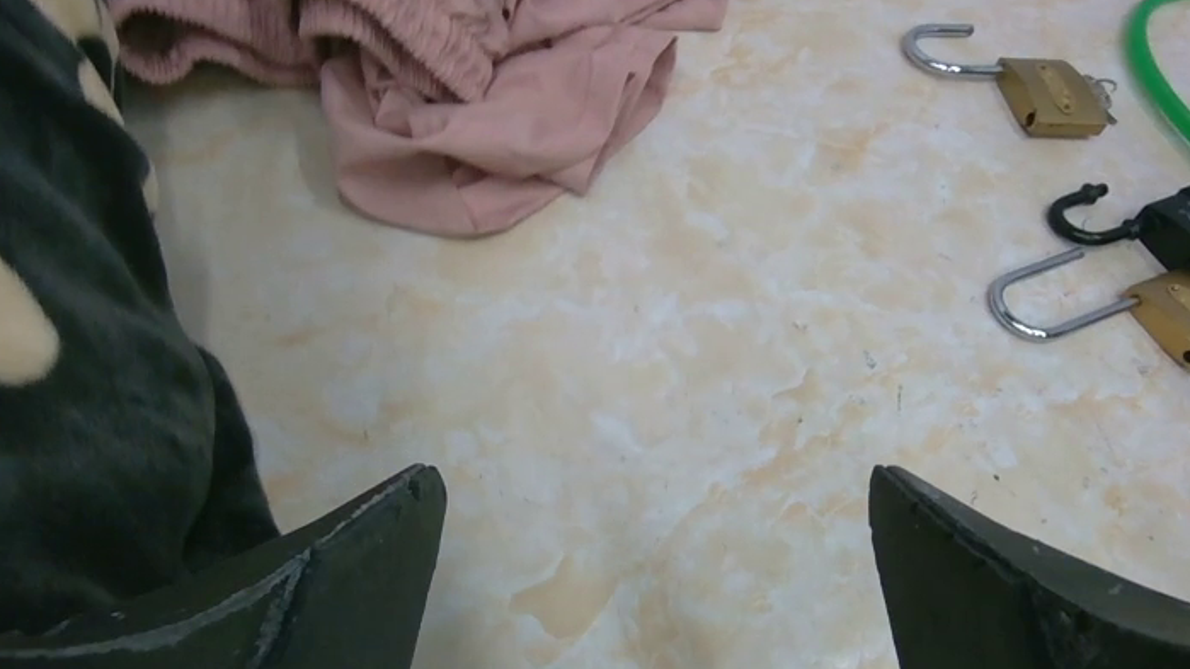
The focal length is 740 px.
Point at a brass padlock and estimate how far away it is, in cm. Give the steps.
Pixel: (1059, 101)
Opposite edges: (903, 43), (1111, 123)
Apparent size = sqrt((1111 - 903)**2 + (123 - 43)**2) = 223 px
Real size ~ 14.3 cm
Distance from the camera = focal length * real size / apparent size = 740 * 14.3 / 223 = 47.5 cm
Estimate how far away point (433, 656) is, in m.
0.272
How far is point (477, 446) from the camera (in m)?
0.315
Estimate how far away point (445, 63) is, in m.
0.357
